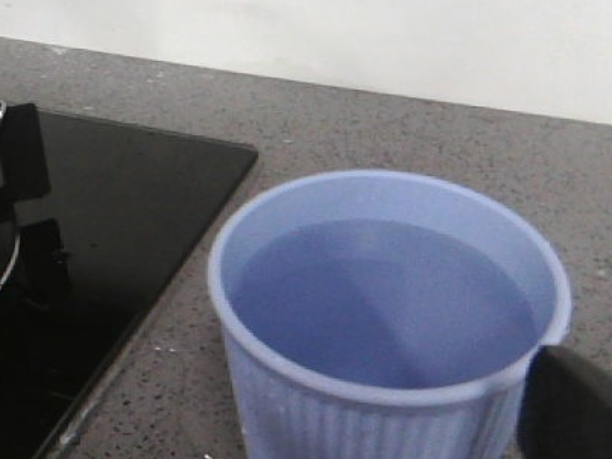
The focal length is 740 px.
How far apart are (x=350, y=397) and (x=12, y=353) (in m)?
0.190

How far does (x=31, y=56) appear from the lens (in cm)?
52.5

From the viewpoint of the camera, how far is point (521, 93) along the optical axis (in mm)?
463

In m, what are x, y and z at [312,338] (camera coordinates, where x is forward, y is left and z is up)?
(0.227, -0.002, -0.033)

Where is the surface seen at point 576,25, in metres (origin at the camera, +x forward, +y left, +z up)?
(0.428, -0.152, 0.116)

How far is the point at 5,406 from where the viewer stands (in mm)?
270

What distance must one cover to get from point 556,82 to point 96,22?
1.029 ft

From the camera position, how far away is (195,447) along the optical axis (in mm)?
264

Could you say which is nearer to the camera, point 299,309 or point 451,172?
point 299,309

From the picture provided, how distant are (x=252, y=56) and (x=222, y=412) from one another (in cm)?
29.2

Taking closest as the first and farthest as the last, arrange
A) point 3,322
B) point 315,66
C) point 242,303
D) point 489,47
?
1. point 242,303
2. point 3,322
3. point 489,47
4. point 315,66

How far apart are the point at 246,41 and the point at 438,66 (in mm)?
128

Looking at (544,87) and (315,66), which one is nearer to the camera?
(544,87)

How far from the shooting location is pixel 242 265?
0.192 meters

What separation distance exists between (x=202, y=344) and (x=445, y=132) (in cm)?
21.9

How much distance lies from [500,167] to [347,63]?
0.128m

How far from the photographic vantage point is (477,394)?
14.9cm

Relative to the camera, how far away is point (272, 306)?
8.23 inches

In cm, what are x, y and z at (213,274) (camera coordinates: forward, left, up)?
(17.4, 2.2, -1.1)

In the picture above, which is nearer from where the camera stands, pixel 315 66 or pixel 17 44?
pixel 315 66

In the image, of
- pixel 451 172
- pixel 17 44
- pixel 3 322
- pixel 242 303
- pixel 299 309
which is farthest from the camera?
pixel 17 44

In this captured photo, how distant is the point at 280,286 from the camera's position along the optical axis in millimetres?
211

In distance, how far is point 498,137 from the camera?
445 mm
